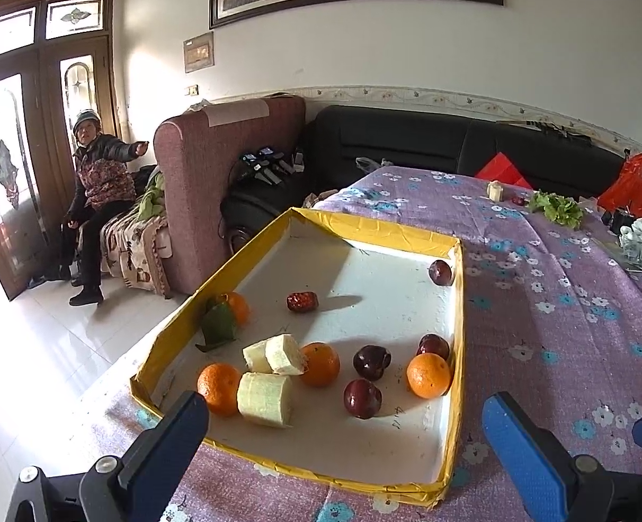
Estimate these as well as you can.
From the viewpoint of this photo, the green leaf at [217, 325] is 10.6 inches away.
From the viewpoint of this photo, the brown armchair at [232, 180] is 57.5 inches away.
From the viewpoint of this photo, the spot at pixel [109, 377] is 9.6 inches away.
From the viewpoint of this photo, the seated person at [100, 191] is 69.4 inches away.
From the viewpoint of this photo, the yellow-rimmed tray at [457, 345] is 9.3 inches away.
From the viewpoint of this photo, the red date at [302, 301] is 12.2 inches away.
